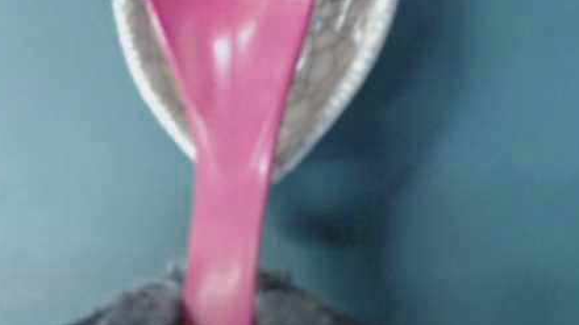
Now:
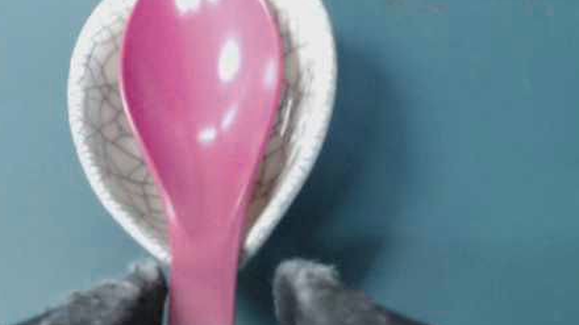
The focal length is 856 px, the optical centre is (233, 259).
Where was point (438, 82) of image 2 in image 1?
out of view
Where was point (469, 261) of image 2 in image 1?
[509, 191]
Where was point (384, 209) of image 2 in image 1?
[431, 123]
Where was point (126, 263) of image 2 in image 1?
[160, 147]
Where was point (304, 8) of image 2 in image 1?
out of view
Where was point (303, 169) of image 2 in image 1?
[353, 83]
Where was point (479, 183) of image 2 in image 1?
[535, 106]
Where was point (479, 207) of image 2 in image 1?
[530, 133]
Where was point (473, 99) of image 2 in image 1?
[544, 8]
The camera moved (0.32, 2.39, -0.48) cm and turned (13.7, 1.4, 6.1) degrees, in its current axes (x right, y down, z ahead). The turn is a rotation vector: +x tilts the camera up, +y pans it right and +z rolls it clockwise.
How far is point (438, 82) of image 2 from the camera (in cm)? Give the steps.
Match in image 1: out of view, so can't triangulate
Depth by eye ≈ 22.1 cm
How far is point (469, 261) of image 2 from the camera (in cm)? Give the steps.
Match in image 1: (509, 191)
Lens distortion: small
Without the rotation = (509, 191) rotated by (-13.7, -1.4, -6.1) degrees = (490, 368)
Parallax in y = 368 - 261 = 107 px
Pixels from centre = 368 - 259 = 109 px
Depth = (focal length × move down - pixels from centre × move ahead) / parallax = (856 × 2.39 - 109 × (-0.48)) / 107 = (2045.84 - (-52.32)) / 107 = 2098.16 / 107 = 19.6 cm
